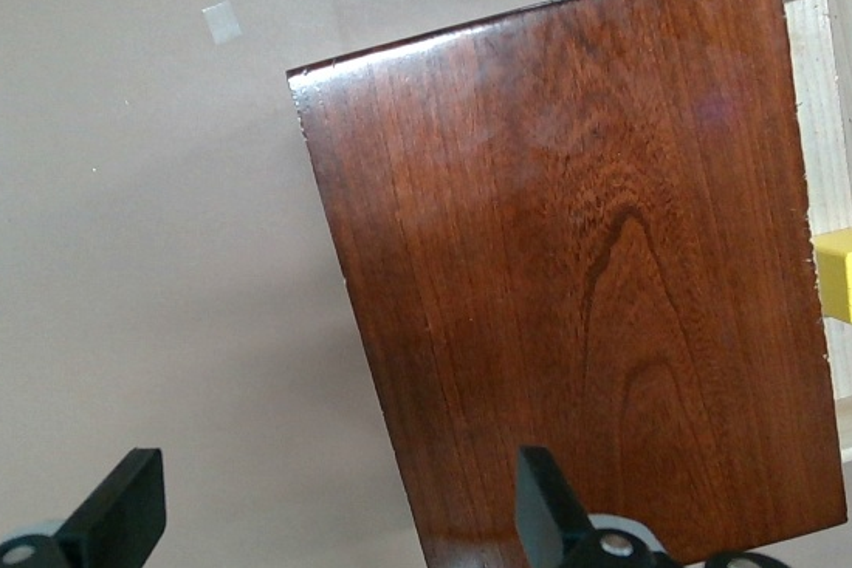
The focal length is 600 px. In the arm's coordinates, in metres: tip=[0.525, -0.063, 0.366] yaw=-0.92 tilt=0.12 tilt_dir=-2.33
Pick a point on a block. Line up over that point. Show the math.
Block: at (848, 274)
Spot straight below the gripper: (354, 295)
Gap right in the image: about 0.318 m
Gap up in the image: about -0.012 m, ignoring height (the point only appears above the landing spot because of the viewpoint)
Image right, in the arm's axes = (cos(yaw), sin(yaw)) = (cos(-0.92), sin(-0.92)) = (0.606, -0.796)
Image up, in the arm's axes = (-sin(yaw), cos(yaw)) = (0.796, 0.606)
Move = gap right * image right + gap up * image up = 0.318 * (0.606, -0.796) + (-0.012) * (0.796, 0.606) = (0.183, -0.260) m
Target = tip + move = (0.525, -0.063) + (0.183, -0.260) = (0.708, -0.323) m
Distance to move = sqrt(0.183^2 + (-0.260)^2) = 0.318 m
Lined up before the move (within 0.02 m)? 0.318 >= 0.02, so no
